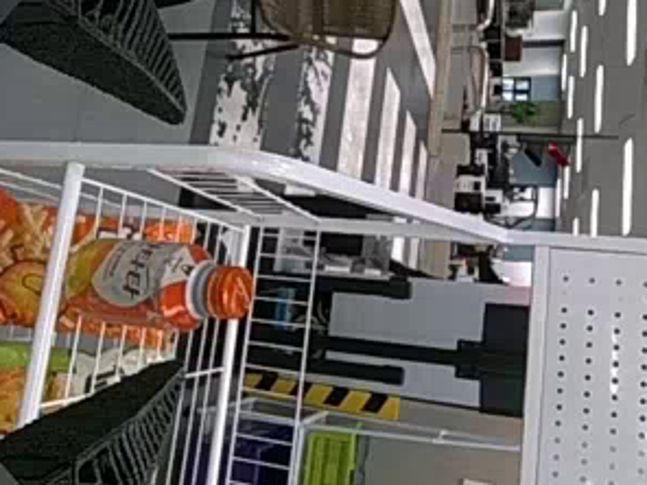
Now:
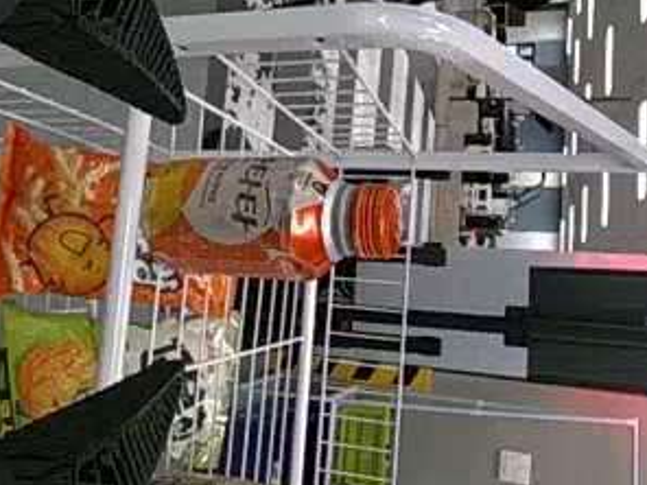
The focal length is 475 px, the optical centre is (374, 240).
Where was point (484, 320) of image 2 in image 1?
[439, 352]
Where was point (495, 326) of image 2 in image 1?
[448, 359]
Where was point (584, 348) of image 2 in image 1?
hidden
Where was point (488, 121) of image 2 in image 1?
[481, 152]
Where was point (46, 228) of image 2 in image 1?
[11, 272]
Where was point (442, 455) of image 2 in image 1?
[407, 483]
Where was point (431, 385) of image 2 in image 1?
[398, 413]
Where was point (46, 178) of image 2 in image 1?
[15, 230]
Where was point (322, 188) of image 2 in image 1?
[188, 269]
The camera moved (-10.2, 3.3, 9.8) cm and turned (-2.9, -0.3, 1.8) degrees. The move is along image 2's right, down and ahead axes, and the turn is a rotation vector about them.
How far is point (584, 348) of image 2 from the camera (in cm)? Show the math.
In image 1: hidden, so can't triangulate
Estimated depth ~ 127.5 cm
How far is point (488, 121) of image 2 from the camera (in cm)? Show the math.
In image 1: (481, 152)
Lens distortion: small
Without the rotation = (481, 152) rotated by (2.9, 0.3, -1.8) degrees = (482, 123)
Parallax in x = 482 - 488 = -6 px, too small to triangulate
Estimated depth ~ 881.9 cm
